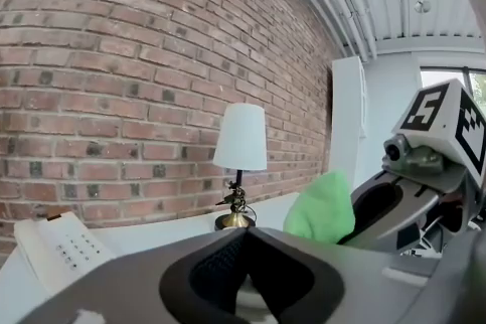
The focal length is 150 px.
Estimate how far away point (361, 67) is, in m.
1.18
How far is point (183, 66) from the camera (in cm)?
44.4
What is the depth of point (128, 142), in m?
0.36
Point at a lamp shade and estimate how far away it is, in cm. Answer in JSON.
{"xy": [243, 134], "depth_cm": 39.0}
